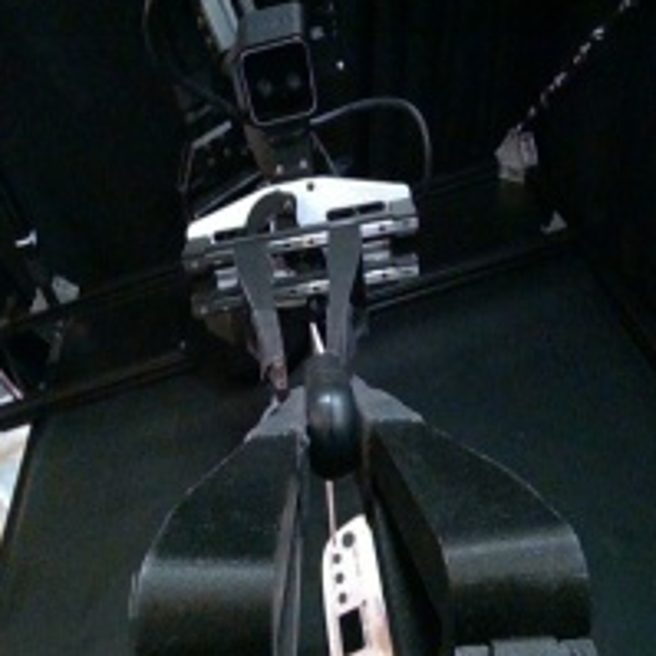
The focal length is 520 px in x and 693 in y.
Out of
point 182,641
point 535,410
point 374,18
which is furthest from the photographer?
point 374,18

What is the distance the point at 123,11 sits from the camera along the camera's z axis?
66.7cm

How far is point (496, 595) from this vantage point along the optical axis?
71mm

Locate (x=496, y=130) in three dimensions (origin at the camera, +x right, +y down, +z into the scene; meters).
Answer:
(0.259, -0.229, 0.820)

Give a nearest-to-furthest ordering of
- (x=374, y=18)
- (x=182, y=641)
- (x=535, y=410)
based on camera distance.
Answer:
(x=182, y=641), (x=535, y=410), (x=374, y=18)

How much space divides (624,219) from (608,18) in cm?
16.9

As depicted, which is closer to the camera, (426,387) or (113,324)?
(426,387)

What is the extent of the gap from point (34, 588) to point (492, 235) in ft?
2.231

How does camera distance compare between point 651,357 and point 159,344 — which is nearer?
point 651,357

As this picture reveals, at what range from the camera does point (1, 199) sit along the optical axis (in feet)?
2.460

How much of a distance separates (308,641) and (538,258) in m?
0.493

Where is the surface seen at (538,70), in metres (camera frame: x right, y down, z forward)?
(0.299, -0.273, 0.754)

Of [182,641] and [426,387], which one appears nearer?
[182,641]

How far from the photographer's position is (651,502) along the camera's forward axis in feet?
1.546

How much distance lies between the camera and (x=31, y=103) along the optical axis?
0.706 m

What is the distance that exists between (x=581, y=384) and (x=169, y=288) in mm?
616

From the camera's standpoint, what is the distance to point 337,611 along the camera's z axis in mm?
441

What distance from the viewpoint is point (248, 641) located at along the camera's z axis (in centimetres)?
6.9

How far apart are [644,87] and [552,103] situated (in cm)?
18.8

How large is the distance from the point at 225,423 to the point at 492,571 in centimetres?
59.2

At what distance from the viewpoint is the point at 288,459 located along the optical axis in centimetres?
10.2

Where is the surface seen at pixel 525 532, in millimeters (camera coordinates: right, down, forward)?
(29, 22, 76)

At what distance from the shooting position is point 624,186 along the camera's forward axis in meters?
0.614
